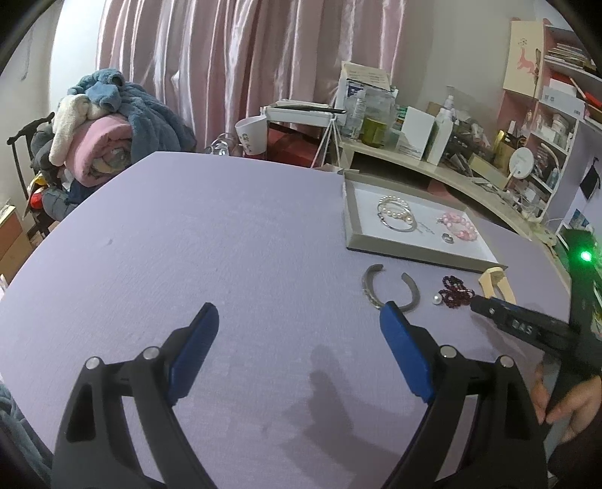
1. What depth does the camera see the surface at (x=356, y=52) at?
759 millimeters
2. Give the range difference of the surface at (x=345, y=55) relative to the surface at (x=336, y=216).
430 millimeters
3. Tell me the distance between the camera and the surface at (x=182, y=246).
251 millimeters
